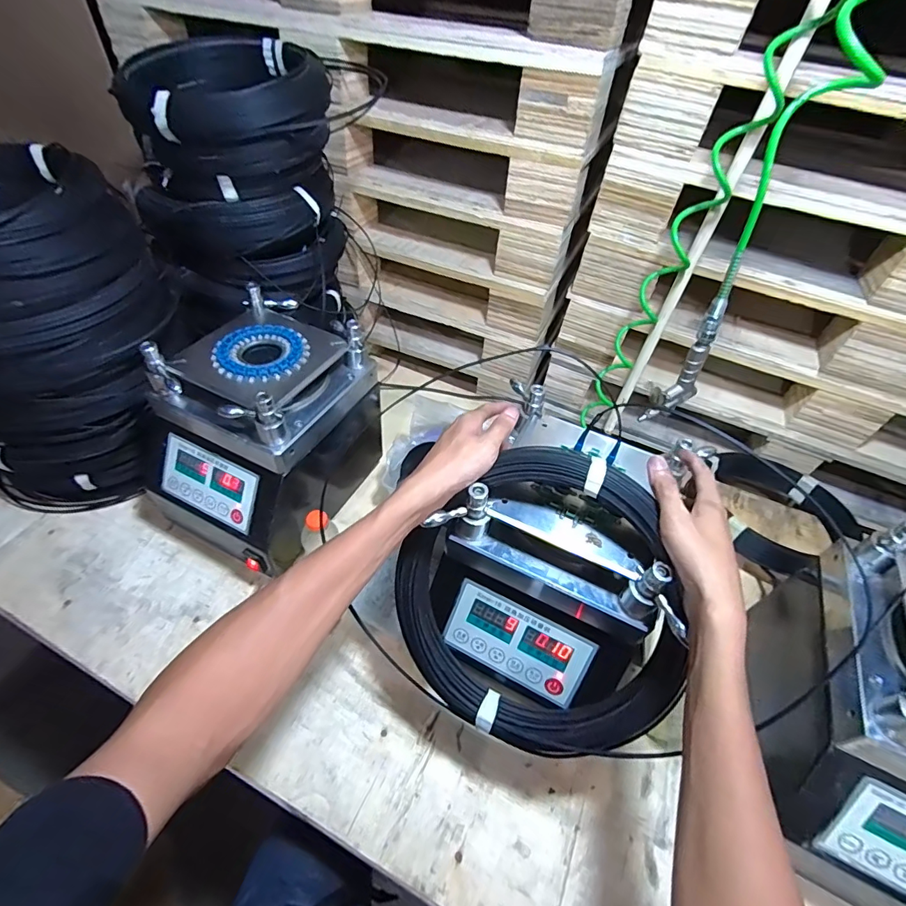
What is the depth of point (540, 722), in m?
0.435
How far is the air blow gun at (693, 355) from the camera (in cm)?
60.7
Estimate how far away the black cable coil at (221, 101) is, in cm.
74.3
